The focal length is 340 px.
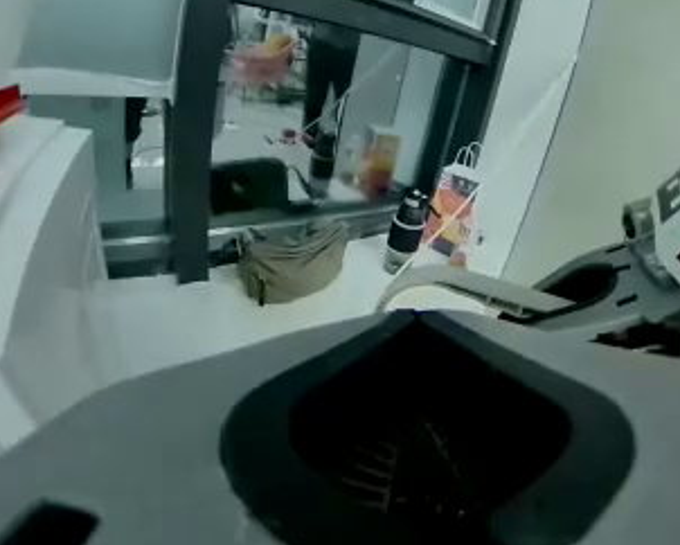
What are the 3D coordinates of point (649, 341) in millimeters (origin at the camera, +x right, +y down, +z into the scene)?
(167, 54, 153)

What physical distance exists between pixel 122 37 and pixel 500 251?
1248 millimetres

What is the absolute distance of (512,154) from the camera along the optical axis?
0.981m

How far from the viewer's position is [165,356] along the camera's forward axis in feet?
2.191

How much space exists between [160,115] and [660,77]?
4.169ft

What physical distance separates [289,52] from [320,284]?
2.020 feet

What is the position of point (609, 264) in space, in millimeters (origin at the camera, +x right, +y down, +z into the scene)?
(176, 7, 190)

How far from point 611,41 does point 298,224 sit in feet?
3.579

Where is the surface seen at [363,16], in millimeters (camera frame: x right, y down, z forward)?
(32, -589, 647)

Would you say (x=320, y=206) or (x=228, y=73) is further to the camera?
(x=320, y=206)

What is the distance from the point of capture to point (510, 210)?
1.067 meters

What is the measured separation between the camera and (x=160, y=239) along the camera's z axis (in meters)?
0.849

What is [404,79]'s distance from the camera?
1.047 m

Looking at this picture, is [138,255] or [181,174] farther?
[138,255]

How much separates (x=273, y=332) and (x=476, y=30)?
1.040m

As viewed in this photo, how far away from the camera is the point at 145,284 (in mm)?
789

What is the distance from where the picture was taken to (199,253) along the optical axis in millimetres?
800

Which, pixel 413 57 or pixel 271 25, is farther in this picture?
pixel 413 57

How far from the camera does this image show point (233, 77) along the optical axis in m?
0.771

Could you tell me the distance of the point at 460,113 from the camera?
3.586 feet

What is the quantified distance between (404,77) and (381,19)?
396mm
